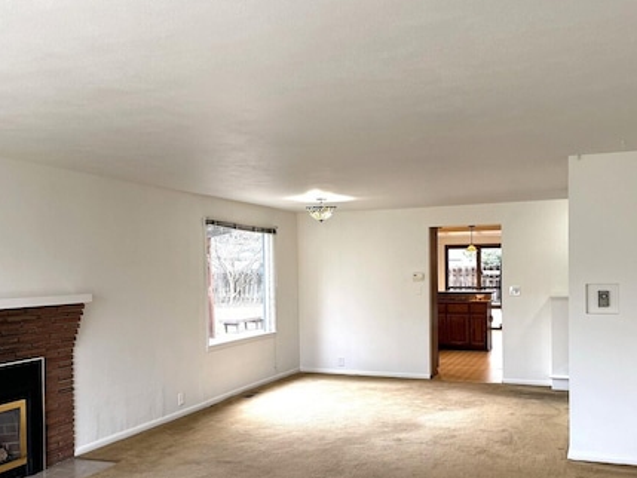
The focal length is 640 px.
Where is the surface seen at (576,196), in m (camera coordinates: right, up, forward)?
(1.92, 0.31, 4.82)

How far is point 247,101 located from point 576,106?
1.69m

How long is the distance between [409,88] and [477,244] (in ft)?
37.7

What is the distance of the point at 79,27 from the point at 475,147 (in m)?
2.94

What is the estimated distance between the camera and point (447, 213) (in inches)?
326

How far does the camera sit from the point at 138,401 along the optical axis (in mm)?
5760

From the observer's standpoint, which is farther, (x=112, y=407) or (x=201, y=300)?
(x=201, y=300)

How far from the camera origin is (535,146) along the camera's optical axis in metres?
4.41

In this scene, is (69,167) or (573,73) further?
(69,167)

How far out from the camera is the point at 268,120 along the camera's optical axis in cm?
354

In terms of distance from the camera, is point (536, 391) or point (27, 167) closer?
point (27, 167)

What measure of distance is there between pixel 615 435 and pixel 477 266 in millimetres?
9405

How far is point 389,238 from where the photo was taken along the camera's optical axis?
28.2ft

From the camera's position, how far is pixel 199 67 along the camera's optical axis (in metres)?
2.63

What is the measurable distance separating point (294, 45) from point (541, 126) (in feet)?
6.59

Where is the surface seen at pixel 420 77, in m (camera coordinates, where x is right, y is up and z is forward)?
(0.44, 0.69, 2.81)

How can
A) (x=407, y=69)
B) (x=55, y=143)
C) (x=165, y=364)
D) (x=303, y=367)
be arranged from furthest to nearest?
1. (x=303, y=367)
2. (x=165, y=364)
3. (x=55, y=143)
4. (x=407, y=69)

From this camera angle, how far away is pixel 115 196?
5.60m

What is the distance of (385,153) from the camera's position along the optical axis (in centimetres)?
459

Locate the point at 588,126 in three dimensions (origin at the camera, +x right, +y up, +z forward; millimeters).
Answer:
(1600, 660, 3861)

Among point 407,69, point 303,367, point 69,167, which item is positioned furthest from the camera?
point 303,367

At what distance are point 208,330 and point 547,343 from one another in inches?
161

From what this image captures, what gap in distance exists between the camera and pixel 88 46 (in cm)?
237
